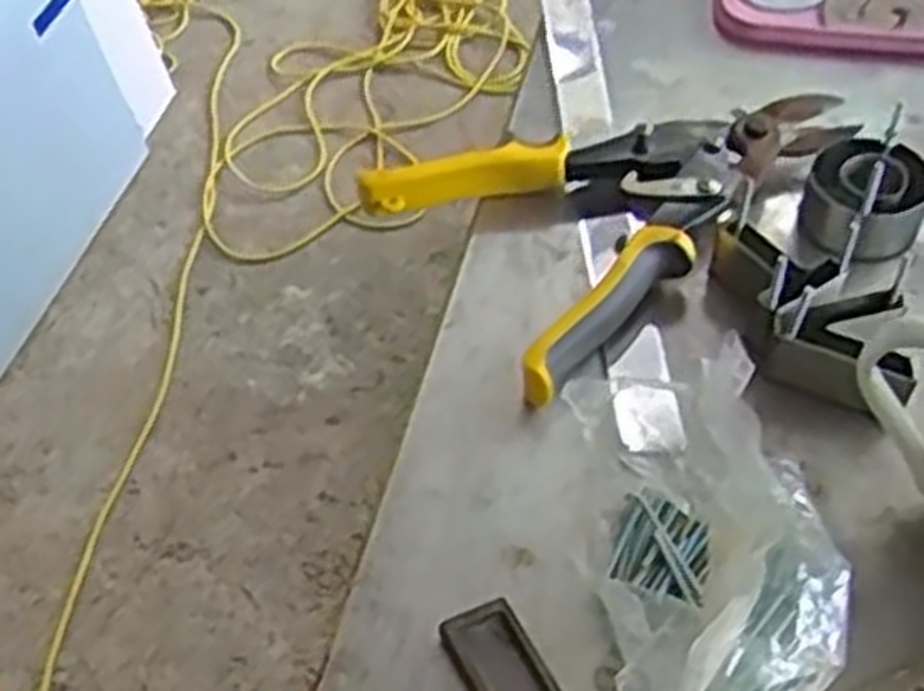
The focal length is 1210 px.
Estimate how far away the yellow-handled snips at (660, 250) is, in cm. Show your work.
Opposite edges: (524, 395), (855, 129)
True size ~ 20.0 cm
Apparent size = sqrt((855 - 524)**2 + (395 - 129)**2) = 425 px
Depth = focal length * true size / apparent size = 1210 * 20.0 / 425 = 56.9 cm
